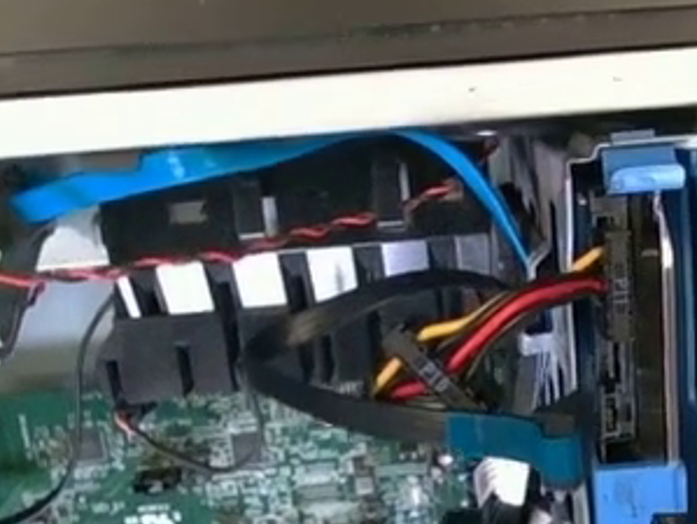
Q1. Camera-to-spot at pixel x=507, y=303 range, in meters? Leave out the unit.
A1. 0.170

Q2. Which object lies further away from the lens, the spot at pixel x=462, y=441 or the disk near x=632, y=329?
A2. disk near x=632, y=329

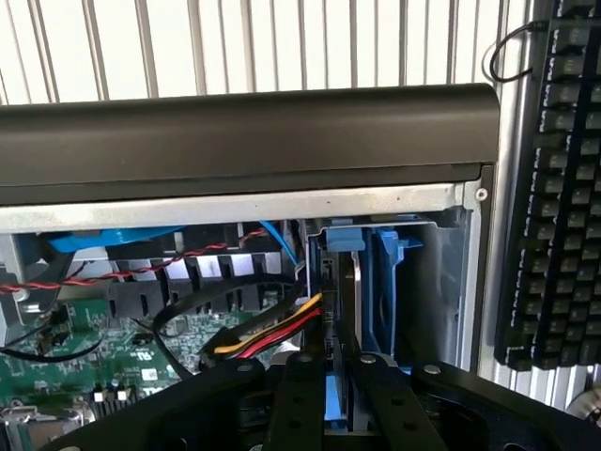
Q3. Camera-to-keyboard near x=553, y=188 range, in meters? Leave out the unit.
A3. 0.286

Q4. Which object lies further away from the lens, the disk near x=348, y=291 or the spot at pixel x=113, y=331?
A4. spot at pixel x=113, y=331

